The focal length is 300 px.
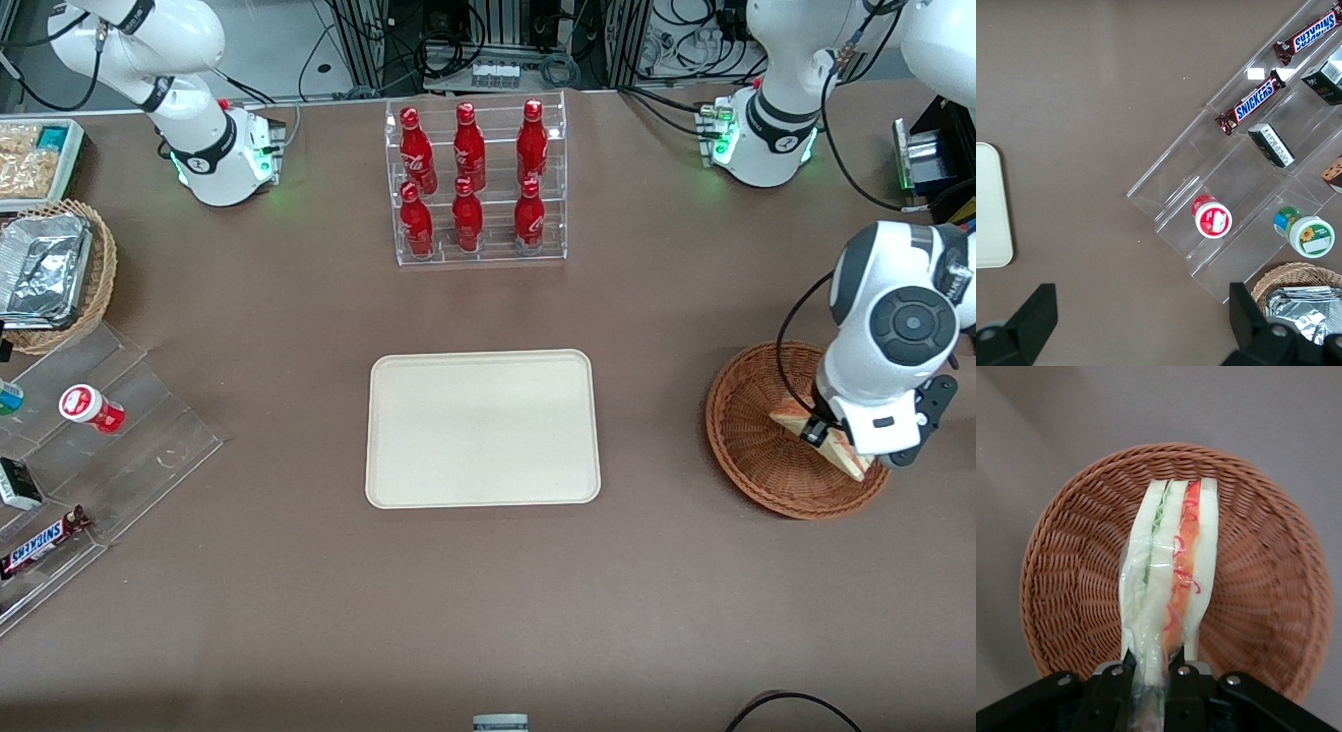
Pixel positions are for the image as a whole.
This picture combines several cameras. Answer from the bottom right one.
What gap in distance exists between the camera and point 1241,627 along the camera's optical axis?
0.294 meters

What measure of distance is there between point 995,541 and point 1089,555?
13.4 centimetres

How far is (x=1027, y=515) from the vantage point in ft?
1.208

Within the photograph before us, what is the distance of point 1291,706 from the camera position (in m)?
0.091

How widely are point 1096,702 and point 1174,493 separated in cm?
12.5

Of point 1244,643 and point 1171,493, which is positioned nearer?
point 1171,493

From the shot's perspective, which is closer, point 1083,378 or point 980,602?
point 1083,378

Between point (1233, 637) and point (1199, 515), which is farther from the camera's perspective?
point (1233, 637)

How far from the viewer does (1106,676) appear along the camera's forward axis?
11.5 centimetres

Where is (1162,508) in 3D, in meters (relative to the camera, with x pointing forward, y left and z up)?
(0.175, -0.002, 0.024)

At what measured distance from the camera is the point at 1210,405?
0.311 m

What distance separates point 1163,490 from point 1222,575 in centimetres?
14.1

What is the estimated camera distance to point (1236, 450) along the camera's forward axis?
305 millimetres

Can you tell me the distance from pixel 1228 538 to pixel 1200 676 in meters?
0.196

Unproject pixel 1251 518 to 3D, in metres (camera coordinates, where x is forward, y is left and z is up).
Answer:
(0.281, -0.090, 0.030)

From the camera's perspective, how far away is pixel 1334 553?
28.4 centimetres

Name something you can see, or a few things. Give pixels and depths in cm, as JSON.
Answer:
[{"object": "sandwich", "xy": [1165, 567], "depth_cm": 14.9}]

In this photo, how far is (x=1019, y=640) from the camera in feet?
1.231
